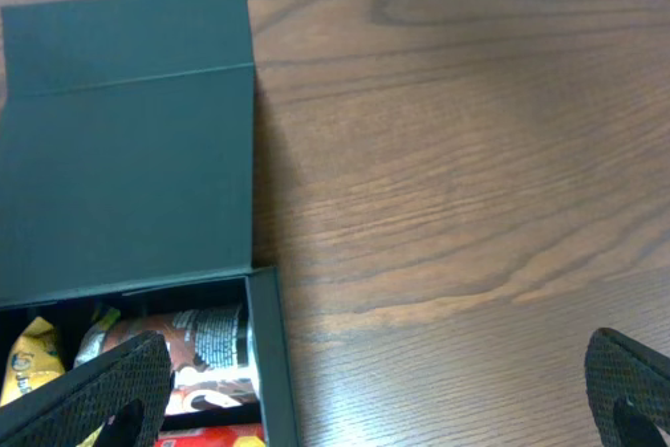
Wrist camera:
Is the yellow packet seen at (35, 366) rightward of where the gripper currently is?
No.

the depth at the yellow packet seen at (35, 366)?
277 mm.

